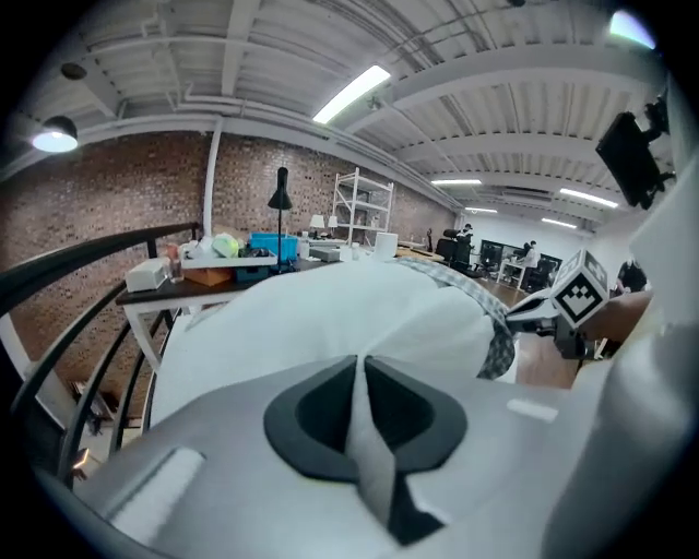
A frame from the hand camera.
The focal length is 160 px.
What's the depth of point <334, 190> in this frame? Answer: 3.03 meters
Give the depth of point <300, 144> relative to the camera. Answer: 2.35 meters
Tell me if point <402, 204> is nearer to the camera than 2 meters. Return a boolean. Answer: false
How big is the depth gap between point <264, 200> and point <212, 176>? Answer: 0.68 meters
What is the depth value of point <233, 162>? Answer: 1.87 meters
So how far away from us is point <404, 151> in this picture? Answer: 3.12 meters
Please determine how far apart point <402, 204> and point <404, 151> are. Answer: 1.43 meters
